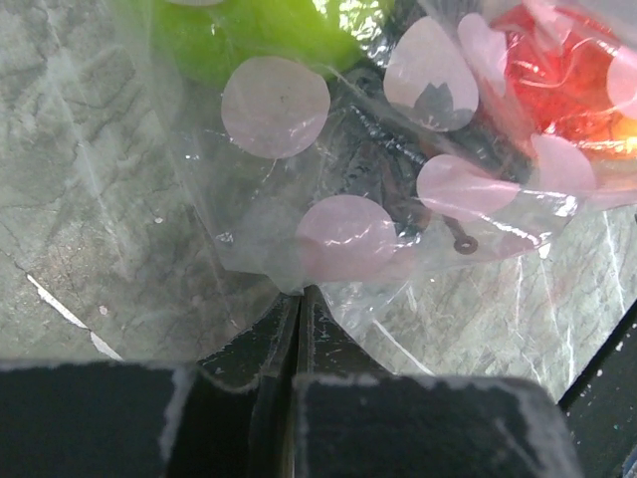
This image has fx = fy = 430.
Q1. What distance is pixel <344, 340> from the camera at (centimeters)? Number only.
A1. 9.3

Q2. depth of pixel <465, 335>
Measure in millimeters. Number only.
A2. 204

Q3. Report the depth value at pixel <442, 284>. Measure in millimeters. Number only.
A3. 198

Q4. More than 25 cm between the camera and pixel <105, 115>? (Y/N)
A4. N

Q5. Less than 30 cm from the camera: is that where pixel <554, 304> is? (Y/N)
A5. Y

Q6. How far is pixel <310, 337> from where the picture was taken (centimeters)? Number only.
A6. 9.3

